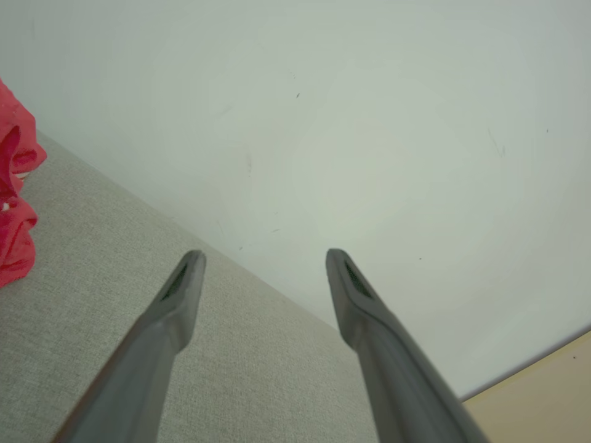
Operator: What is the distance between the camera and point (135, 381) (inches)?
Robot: Approx. 2.4 inches.
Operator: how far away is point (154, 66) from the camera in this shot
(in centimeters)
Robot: Approx. 49.4 centimeters.
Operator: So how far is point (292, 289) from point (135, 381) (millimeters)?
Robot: Approx. 791 millimeters.
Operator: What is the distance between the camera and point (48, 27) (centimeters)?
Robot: Approx. 42.5 centimeters.
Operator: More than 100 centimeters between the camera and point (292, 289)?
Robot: No.
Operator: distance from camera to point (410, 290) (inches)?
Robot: Approx. 36.7 inches.
